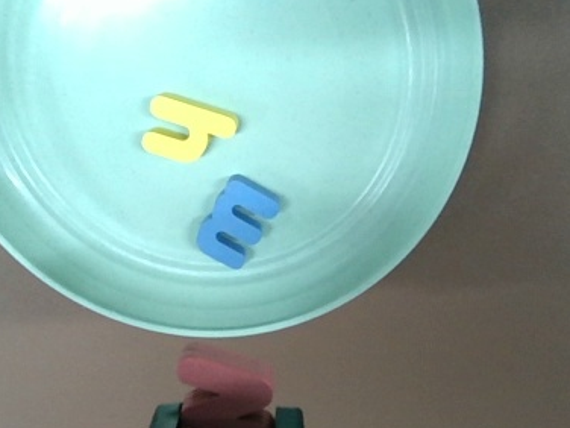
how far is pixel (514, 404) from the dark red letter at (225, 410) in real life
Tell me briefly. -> Around 0.205 m.
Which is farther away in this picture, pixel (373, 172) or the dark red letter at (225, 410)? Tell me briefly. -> Pixel (373, 172) is farther.
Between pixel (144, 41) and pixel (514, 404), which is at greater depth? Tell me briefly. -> Pixel (514, 404) sits farther back.
